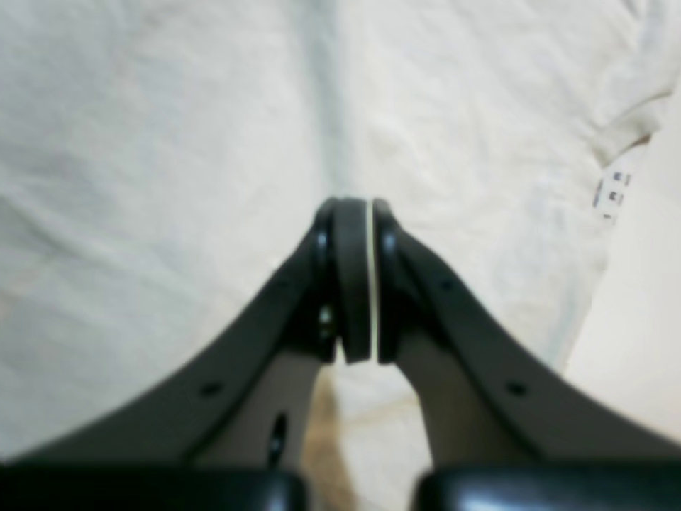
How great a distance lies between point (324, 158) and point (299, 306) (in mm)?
128

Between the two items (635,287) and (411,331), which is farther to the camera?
(635,287)

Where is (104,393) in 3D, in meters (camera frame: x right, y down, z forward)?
(-0.099, 0.058, 0.171)

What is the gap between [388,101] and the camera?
206 mm

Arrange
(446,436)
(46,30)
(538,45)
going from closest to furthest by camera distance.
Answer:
(446,436), (46,30), (538,45)

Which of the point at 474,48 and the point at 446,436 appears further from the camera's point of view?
the point at 474,48

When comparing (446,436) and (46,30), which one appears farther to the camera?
(46,30)

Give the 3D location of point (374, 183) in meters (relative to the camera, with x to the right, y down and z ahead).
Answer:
(0.018, -0.038, 0.203)

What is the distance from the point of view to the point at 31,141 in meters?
0.165

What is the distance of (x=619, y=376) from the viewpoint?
24.9 cm

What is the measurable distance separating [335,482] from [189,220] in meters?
0.147

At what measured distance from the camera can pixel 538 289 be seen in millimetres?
233

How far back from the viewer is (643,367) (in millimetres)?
255

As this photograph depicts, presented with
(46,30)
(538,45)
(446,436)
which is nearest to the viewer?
(446,436)

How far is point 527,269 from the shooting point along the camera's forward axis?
0.757 ft

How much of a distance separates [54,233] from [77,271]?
17 millimetres

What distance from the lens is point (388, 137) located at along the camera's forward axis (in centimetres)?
20.6

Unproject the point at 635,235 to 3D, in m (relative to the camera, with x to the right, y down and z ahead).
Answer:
(0.205, -0.014, 0.255)

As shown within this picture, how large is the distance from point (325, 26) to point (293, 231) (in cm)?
10.6

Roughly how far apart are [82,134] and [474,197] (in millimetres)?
193

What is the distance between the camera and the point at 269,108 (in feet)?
0.624

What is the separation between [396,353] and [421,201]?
0.405 ft

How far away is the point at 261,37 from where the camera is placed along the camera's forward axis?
0.189 m
